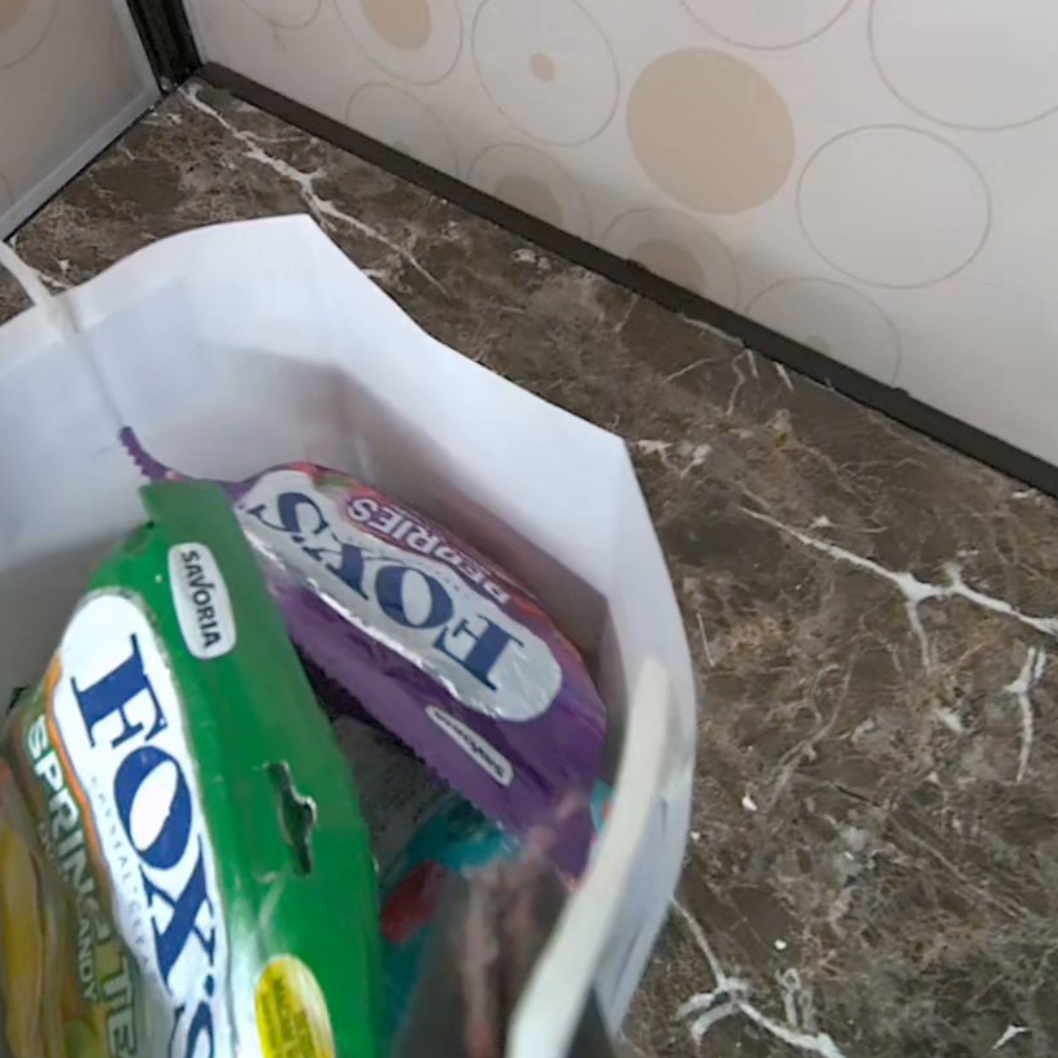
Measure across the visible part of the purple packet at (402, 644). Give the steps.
True span ~ 4.7 cm
Opposite edges: (354, 704), (476, 554)
Apparent span = sqrt((476 - 354)**2 + (704 - 554)**2) = 193 px
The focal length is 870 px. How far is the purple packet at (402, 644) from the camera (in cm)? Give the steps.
Distance = focal length * true span / apparent span = 870 * 4.7 / 193 = 21.2 cm
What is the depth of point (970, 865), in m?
0.418
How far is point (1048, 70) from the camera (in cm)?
40.0
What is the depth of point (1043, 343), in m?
0.502
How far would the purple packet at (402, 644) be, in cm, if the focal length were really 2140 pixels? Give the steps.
Distance = focal length * true span / apparent span = 2140 * 4.7 / 193 = 52.1 cm
